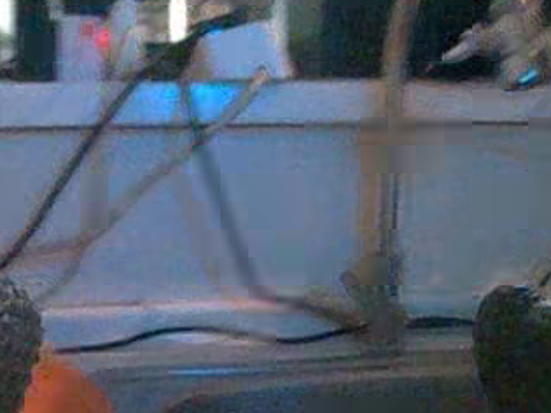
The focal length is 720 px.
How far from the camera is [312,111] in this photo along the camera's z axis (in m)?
0.62

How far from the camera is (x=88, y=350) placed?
0.59 metres

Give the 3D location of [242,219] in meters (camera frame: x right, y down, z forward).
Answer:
(-0.030, 0.012, 0.619)

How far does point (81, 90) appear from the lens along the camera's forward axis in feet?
1.86

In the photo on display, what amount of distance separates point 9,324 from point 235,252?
0.54 m

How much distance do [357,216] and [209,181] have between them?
13.7 cm

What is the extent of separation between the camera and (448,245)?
2.220 ft

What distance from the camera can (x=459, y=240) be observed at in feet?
2.22

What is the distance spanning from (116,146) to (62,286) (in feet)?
0.43

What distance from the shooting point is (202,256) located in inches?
24.37

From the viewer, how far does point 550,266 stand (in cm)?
70.1

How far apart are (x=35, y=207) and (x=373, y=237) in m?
0.29

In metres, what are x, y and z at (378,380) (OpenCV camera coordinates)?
(0.082, 0.141, 0.574)

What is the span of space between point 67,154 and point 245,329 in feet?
0.72

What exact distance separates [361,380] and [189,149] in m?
0.24

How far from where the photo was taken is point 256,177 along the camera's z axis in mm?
617

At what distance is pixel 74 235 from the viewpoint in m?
0.59

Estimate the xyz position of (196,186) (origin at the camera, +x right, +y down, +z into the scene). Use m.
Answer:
(-0.069, -0.017, 0.606)
